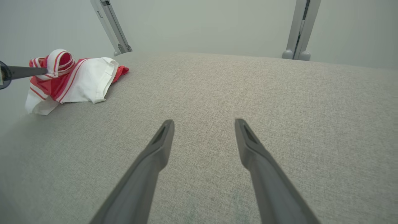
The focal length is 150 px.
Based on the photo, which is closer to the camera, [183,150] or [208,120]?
[183,150]

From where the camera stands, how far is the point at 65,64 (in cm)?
32.8

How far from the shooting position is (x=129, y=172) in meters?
0.07

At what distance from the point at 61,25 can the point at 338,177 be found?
3.405ft

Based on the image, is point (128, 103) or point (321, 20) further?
point (321, 20)

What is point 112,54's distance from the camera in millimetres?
925

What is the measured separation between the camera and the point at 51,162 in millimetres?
245

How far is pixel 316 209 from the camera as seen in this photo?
0.14 m

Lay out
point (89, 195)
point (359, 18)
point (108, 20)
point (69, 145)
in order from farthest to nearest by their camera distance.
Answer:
point (108, 20), point (359, 18), point (69, 145), point (89, 195)

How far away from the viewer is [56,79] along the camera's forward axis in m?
0.34

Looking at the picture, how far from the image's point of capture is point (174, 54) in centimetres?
46.6

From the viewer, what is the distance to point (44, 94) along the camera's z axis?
0.32 meters

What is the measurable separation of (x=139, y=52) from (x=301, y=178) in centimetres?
56.4

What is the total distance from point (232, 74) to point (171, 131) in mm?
262

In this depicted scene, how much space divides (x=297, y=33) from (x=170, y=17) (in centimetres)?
60.4

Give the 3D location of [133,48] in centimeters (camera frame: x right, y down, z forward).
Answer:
(-45.0, -43.5, 105.1)

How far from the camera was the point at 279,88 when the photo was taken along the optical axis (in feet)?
0.87

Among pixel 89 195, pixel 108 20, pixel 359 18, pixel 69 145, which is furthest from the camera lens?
pixel 108 20

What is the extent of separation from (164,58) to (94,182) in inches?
14.27

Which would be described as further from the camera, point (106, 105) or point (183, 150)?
point (106, 105)

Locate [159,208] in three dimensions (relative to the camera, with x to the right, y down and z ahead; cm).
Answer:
(-4.4, 10.8, 16.9)

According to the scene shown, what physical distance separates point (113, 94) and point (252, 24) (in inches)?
24.41

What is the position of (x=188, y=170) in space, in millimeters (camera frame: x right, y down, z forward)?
(-13, 74, 189)
